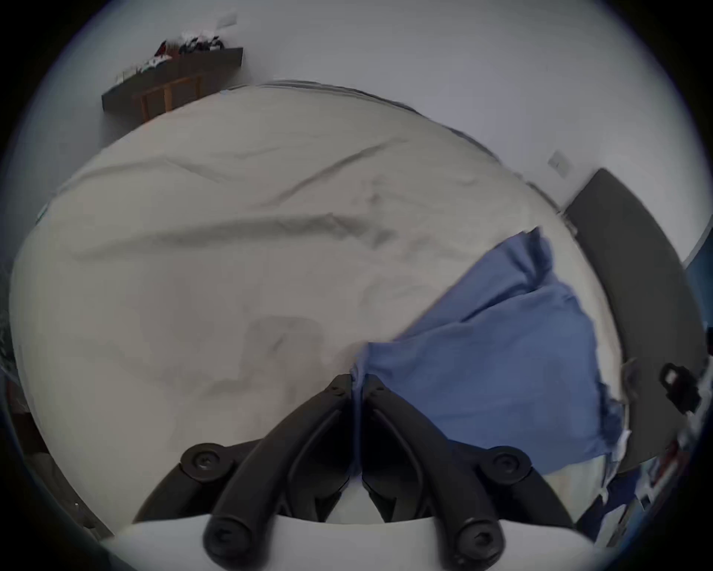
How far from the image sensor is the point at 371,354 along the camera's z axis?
0.451 feet

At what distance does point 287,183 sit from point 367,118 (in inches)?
19.76

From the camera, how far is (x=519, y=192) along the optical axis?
69.3cm

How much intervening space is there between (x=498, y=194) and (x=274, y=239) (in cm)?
61.5

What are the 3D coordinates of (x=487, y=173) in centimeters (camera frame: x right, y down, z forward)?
(47.9, -41.4, 60.6)

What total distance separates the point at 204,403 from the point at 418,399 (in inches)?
5.72

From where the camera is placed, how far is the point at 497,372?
166 millimetres

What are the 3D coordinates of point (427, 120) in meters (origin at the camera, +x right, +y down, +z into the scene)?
(0.374, -0.877, 0.852)

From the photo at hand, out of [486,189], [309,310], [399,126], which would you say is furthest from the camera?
[399,126]

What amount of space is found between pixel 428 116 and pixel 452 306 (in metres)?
1.145

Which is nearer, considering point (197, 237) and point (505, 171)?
point (197, 237)

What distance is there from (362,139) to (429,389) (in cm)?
45.8

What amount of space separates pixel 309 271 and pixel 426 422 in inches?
5.41

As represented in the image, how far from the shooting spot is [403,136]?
48.6cm

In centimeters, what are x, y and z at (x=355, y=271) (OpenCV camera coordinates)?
(-0.1, -1.2, 18.1)

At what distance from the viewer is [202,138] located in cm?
25.0

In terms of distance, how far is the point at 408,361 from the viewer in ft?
0.470

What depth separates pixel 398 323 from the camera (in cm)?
16.7

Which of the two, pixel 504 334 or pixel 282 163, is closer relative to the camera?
pixel 504 334

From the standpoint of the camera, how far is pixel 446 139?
705 millimetres

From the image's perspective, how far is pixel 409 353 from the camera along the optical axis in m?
0.146

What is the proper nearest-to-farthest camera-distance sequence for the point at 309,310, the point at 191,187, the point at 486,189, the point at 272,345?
the point at 272,345 < the point at 309,310 < the point at 191,187 < the point at 486,189

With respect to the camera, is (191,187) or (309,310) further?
(191,187)
